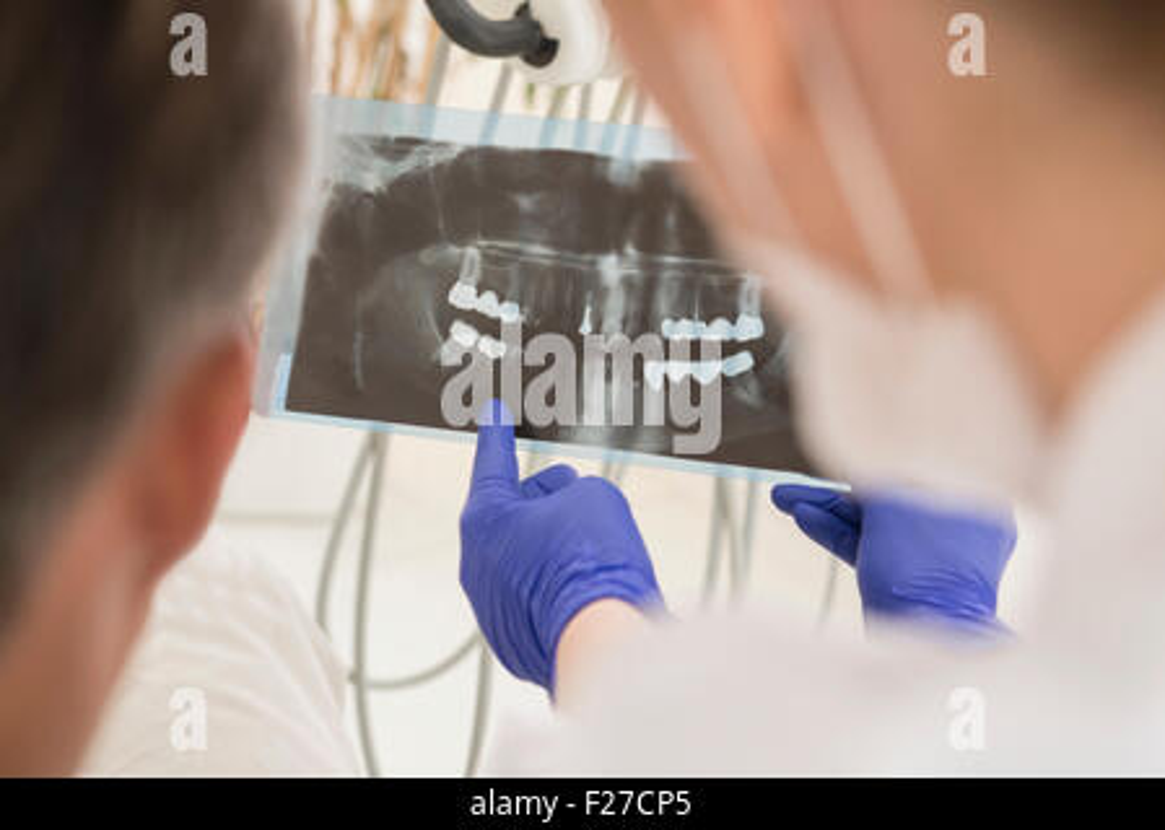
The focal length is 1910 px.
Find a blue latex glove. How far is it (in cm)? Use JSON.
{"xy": [543, 553], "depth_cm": 97.9}
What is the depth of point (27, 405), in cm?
72.0
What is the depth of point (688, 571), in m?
1.251
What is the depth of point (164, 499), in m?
0.766
